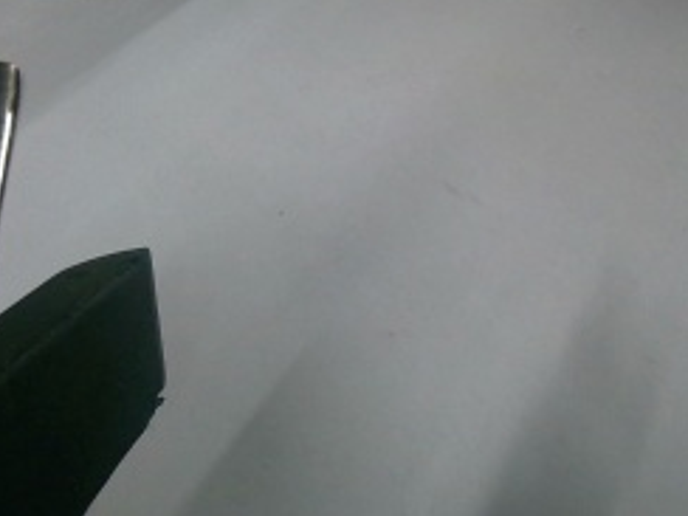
Compare the depth of the spot at pixel x=274, y=150 and the spot at pixel x=455, y=396. Which is farther?
Answer: spot at pixel x=274, y=150
Estimate the real-world distance between the spot at pixel x=379, y=289 and the spot at pixel x=655, y=35. [millimeters]
Answer: 132
Give the 3D distance separating the spot at pixel x=274, y=150 and the spot at pixel x=131, y=94. [millimeters]
Answer: 43
Which of the spot at pixel x=641, y=212 and the spot at pixel x=655, y=35 is at the greater distance from the camera?
Answer: spot at pixel x=655, y=35
Camera-to-spot at pixel x=379, y=289 range (millimeters)?
Answer: 138
Report the depth value at the spot at pixel x=336, y=300. [millimeters]
Answer: 136
